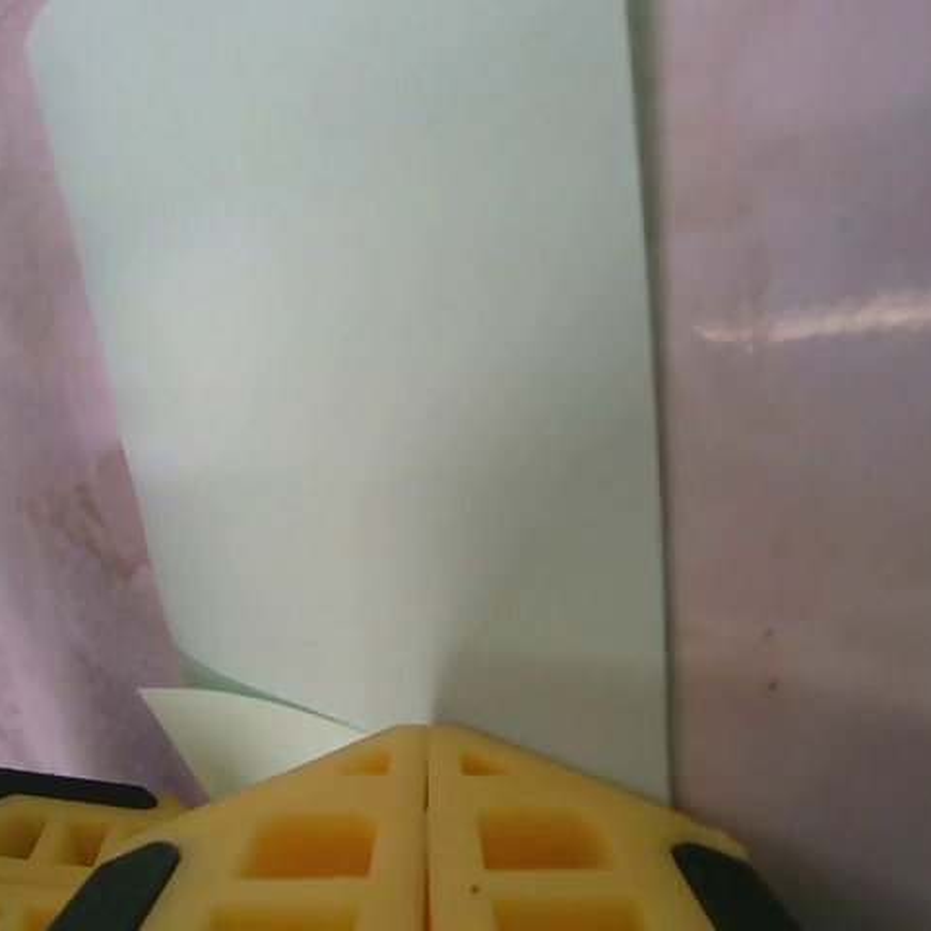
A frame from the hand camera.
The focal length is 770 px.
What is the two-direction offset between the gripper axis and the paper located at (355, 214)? 0.008 m to the left / 0.062 m up
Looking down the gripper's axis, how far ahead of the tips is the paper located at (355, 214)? 0.019 m
